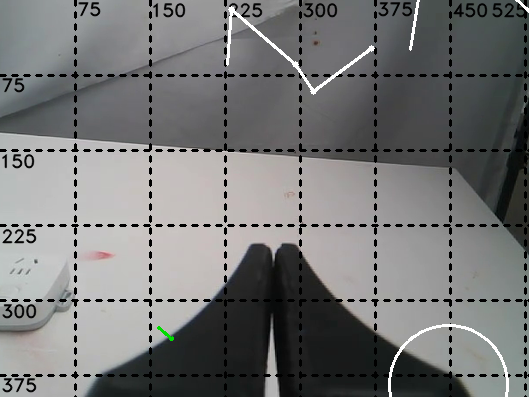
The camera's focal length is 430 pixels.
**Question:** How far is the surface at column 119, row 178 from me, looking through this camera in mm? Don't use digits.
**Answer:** Five hundred ninety-two millimetres.

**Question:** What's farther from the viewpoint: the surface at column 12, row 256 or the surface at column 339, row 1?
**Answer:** The surface at column 339, row 1.

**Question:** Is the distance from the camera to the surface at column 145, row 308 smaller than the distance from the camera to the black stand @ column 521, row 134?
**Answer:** Yes.

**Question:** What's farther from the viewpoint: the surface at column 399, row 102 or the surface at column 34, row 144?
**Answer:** The surface at column 399, row 102.

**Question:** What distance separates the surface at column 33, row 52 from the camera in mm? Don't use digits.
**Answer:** Seven hundred sixty-two millimetres.

